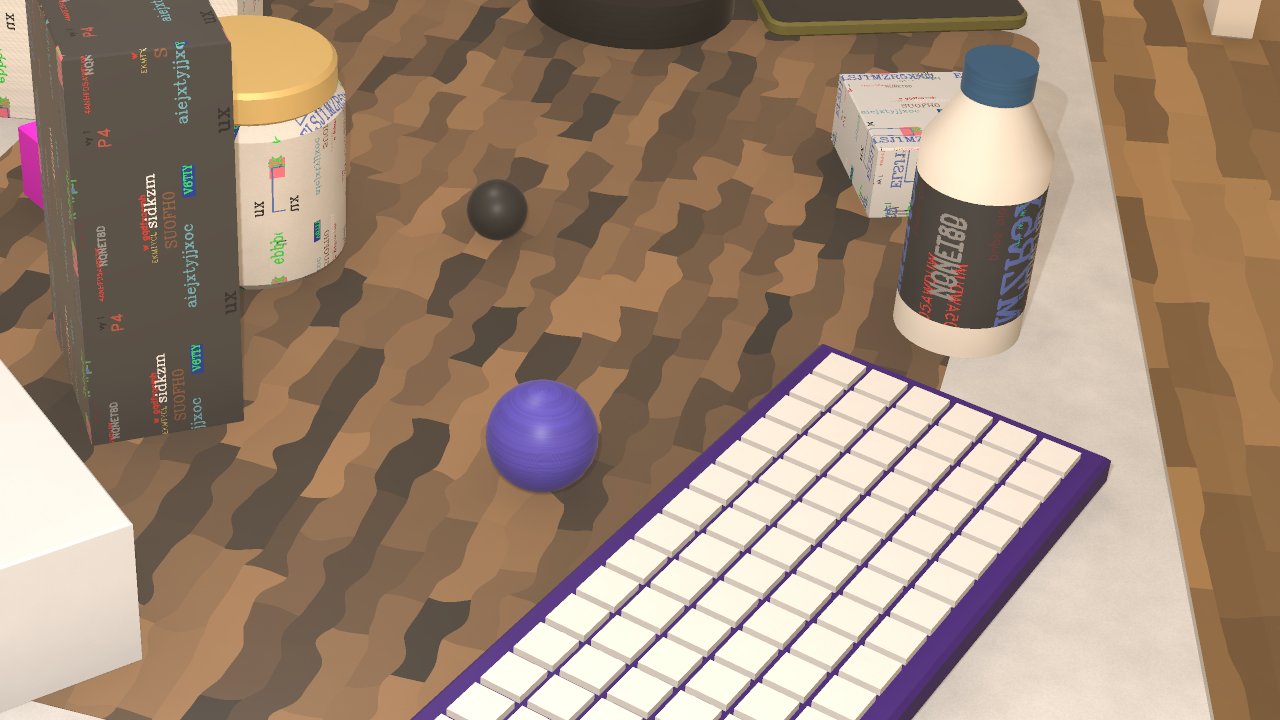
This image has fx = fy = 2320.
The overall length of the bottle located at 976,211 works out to 13.3 cm.
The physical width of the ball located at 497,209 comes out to 2.6 cm.
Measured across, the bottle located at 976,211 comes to 5.4 cm.
